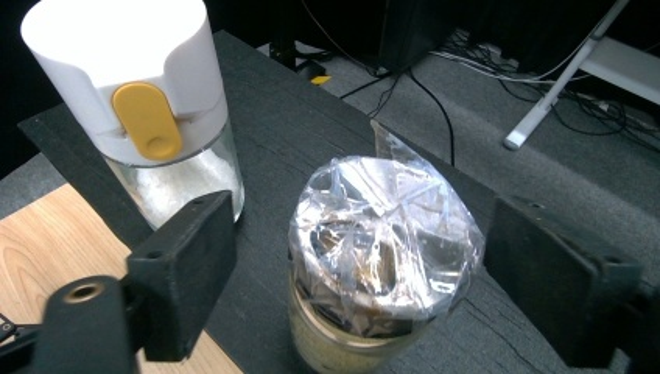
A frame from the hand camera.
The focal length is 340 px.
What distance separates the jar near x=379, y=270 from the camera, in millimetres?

90 mm.

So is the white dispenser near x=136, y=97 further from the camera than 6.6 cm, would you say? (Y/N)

Y.

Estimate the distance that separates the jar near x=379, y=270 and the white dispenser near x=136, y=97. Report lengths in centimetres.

9 cm.

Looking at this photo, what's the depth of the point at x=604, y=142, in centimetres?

151 cm.

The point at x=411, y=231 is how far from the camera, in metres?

0.08 m.

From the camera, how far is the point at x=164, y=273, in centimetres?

7 cm.

